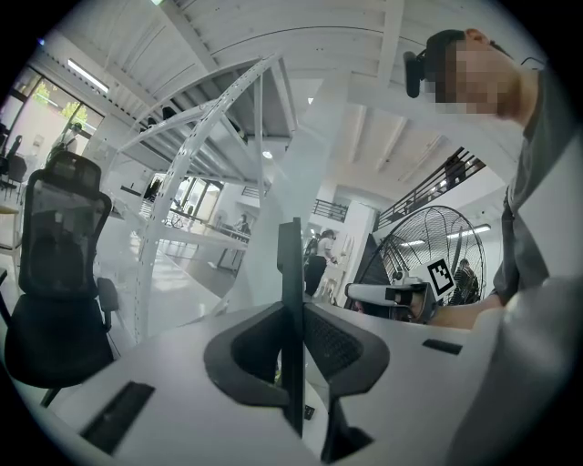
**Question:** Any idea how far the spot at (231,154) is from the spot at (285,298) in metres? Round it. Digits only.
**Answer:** 0.8

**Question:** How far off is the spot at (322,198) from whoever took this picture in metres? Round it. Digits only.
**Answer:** 5.8

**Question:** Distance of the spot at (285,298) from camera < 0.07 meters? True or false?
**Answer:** false

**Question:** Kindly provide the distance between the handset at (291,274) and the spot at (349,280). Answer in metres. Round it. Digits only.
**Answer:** 2.5

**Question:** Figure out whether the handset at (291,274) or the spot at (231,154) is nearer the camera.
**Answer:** handset at (291,274)

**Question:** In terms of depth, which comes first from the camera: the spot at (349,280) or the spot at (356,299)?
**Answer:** spot at (356,299)

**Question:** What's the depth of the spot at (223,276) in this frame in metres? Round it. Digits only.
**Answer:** 2.2

